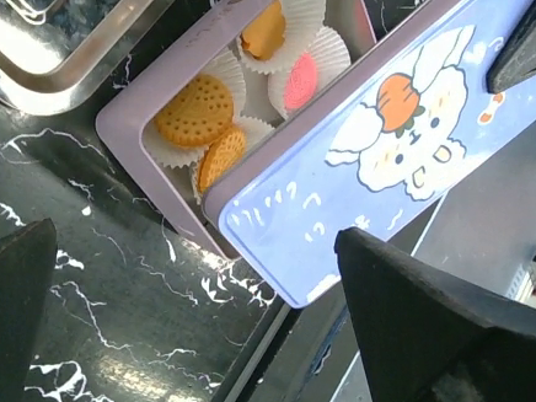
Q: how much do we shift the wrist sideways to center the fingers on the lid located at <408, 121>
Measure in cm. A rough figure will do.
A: Right 9 cm.
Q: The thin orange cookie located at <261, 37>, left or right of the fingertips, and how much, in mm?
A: Right 38 mm.
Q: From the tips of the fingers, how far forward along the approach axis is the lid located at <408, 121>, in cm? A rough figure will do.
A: About 8 cm.
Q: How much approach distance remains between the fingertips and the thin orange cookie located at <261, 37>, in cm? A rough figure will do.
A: About 19 cm.
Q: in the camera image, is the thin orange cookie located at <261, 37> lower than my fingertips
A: No.
